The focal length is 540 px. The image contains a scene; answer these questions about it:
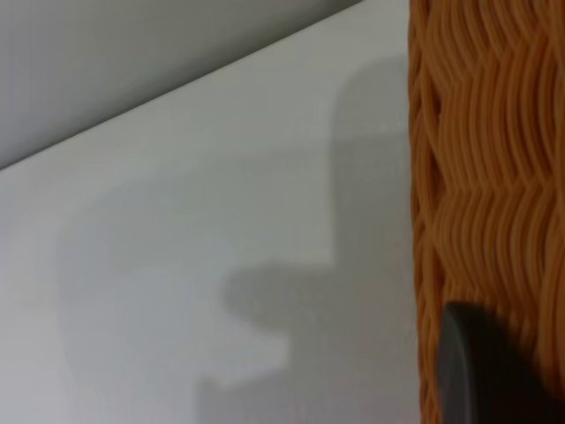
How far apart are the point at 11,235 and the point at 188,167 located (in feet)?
0.374

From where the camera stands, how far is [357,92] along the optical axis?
33.6 centimetres

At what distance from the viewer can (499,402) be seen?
3.40 inches

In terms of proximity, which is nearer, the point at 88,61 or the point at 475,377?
the point at 475,377

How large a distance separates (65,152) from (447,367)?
0.953 feet

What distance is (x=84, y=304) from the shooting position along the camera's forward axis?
0.316 meters

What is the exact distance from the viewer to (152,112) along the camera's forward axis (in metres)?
0.343

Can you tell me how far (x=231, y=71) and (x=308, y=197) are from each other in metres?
0.098

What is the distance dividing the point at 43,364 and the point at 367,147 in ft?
0.741

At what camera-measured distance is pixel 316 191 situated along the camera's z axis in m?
0.323

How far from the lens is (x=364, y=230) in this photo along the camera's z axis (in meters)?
0.315

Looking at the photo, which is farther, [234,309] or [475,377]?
[234,309]

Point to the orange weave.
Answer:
[485, 176]

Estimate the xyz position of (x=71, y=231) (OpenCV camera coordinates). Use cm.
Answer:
(-13.0, 0.8, 32.7)

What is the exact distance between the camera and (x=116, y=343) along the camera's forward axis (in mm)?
309

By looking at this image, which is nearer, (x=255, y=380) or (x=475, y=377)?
(x=475, y=377)

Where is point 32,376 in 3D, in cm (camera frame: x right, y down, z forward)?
(-14.4, 8.9, 30.8)

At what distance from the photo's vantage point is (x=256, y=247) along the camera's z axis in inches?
12.48
